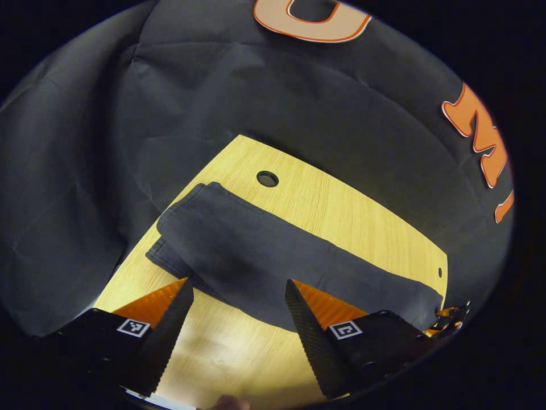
How far from the camera would you say the spot at (233, 132) is?

17 inches

Which one is less deep in the scene, the spot at (207, 97) or the spot at (355, 258)?

The spot at (355, 258)

What's the depth of the spot at (331, 189) in this frame?

16 inches

What distance separates the spot at (356, 199) from the camera?

17 inches

Find the depth of the spot at (391, 180).

16 inches

Measure the straight-line distance from the spot at (233, 132) to the spot at (391, 180).

17 inches

